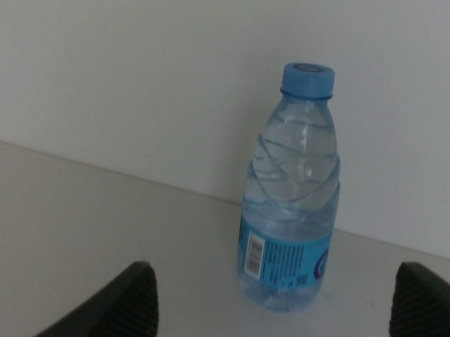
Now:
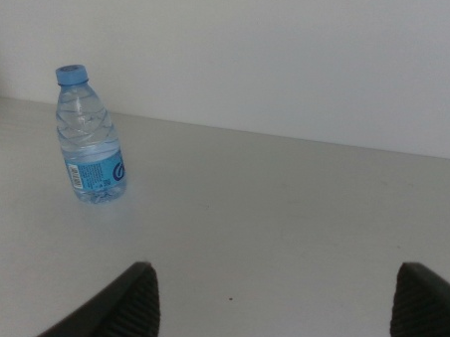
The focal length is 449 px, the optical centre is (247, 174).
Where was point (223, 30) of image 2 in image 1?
[90, 15]
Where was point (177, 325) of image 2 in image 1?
out of view
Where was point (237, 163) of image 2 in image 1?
[88, 228]
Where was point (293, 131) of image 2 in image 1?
[192, 183]
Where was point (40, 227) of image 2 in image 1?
out of view
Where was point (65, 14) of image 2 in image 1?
out of view
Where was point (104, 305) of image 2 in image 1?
on the gripper
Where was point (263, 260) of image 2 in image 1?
out of view
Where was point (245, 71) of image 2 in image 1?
[123, 83]
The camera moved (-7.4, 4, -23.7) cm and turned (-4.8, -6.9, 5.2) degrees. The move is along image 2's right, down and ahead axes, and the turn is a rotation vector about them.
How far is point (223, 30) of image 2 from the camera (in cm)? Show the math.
Same point in image 1: (90, 15)
Lens distortion: small
With the camera's turn undone = (90, 15) rotated by (4.8, 6.9, -5.2) degrees = (129, -9)
Disparity in x = 129 - 223 = -94 px
Pixels from centre = 129 - 247 = -118 px
Depth = (focal length * move right - pixels from centre * move ahead) / disparity = (449 * (-7.4) - (-118) * (-23.7)) / (-94) = (-3322.6 - 2796.6) / (-94) = -6119.2 / (-94) = 65.1 cm
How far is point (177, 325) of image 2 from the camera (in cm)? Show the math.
Same point in image 1: out of view, so can't triangulate
Depth: about 39.3 cm
